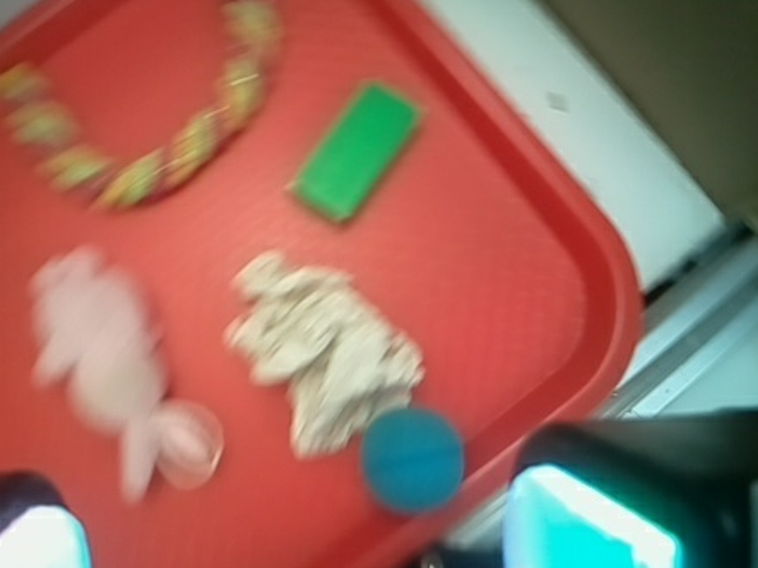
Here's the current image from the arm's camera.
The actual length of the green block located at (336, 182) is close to 2.5 inches.
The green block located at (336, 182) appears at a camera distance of 9.7 inches.
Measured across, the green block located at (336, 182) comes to 1.2 inches.
